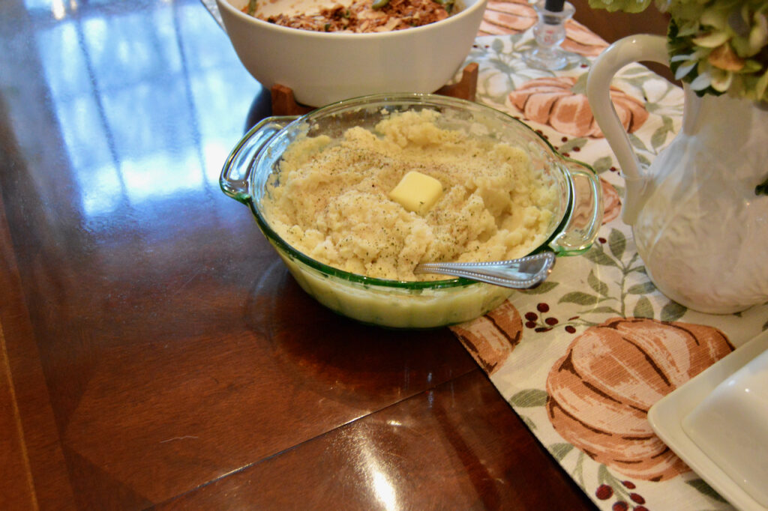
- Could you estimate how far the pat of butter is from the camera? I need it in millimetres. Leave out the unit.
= 601
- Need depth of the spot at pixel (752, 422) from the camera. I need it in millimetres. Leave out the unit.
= 459
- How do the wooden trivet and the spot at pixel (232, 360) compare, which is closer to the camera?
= spot at pixel (232, 360)
